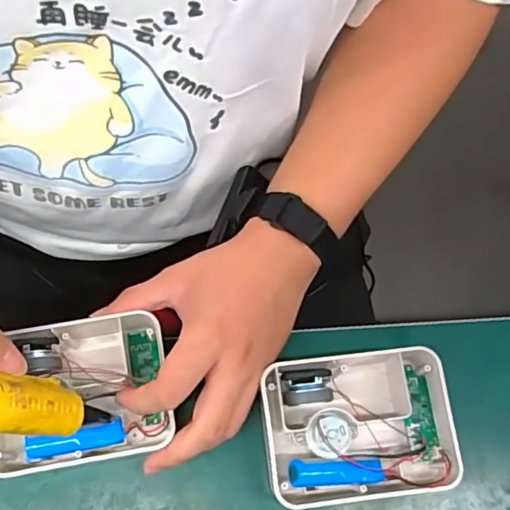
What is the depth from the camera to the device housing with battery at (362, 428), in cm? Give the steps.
Edge pixels: (265, 439), (452, 414)
Physical span across the line of sight ≈ 13.6 cm
Apparent span = sqrt((452 - 265)^2 + (439 - 414)^2) = 189 px
Focal length ≈ 550 px
Distance from the camera = focal length * physical span / apparent span = 550 * 13.6 / 189 = 39.6 cm
